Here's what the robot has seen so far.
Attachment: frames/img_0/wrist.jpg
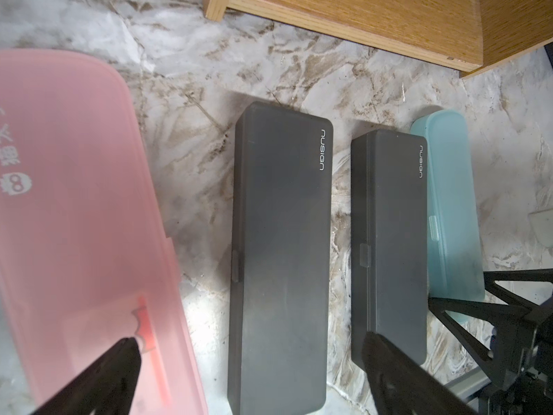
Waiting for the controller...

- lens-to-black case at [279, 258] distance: 151mm
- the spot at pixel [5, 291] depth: 89mm
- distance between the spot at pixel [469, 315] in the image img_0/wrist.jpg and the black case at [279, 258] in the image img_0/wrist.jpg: 209mm
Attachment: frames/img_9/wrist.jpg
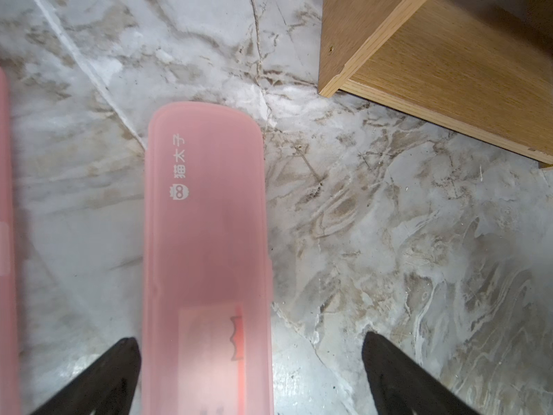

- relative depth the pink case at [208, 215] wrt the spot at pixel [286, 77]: -58mm
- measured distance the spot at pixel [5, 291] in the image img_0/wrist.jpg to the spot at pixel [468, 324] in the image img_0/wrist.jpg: 438mm
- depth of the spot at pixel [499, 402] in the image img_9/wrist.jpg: 241mm
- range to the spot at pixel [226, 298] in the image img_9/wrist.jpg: 135mm
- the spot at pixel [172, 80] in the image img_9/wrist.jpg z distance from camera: 158mm
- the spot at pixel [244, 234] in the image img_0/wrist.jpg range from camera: 141mm
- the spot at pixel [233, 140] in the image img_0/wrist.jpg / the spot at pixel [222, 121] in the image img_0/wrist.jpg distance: 14mm
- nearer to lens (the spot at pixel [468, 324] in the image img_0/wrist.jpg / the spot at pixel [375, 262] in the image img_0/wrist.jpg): the spot at pixel [375, 262] in the image img_0/wrist.jpg
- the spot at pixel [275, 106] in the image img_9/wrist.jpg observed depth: 188mm
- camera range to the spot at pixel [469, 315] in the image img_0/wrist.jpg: 238mm
